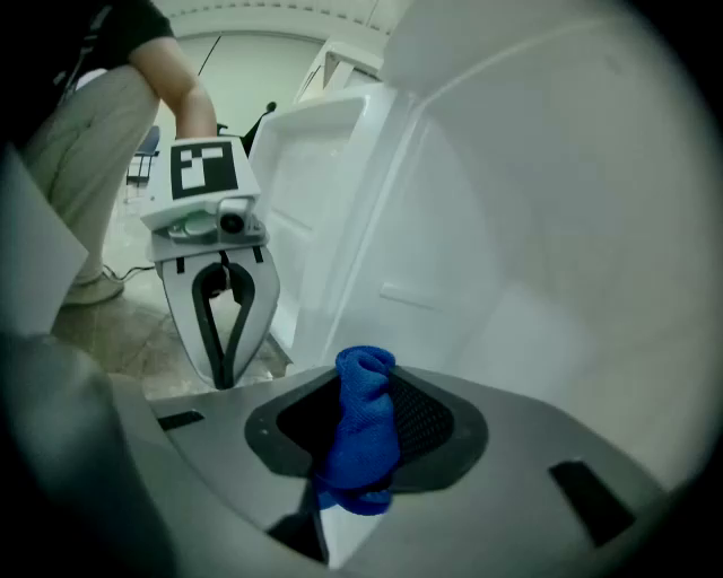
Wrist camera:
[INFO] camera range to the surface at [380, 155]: 4.5in
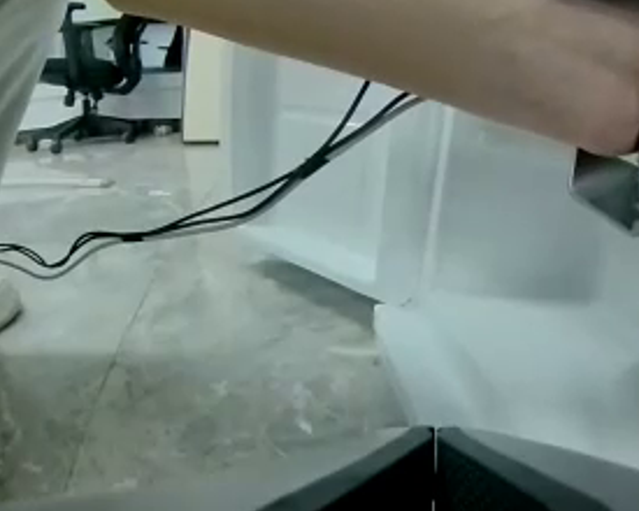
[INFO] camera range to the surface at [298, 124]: 16.3in
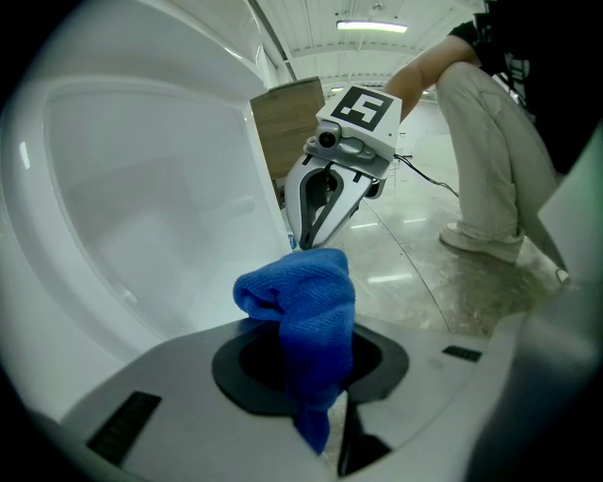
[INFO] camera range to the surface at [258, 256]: 11.8in
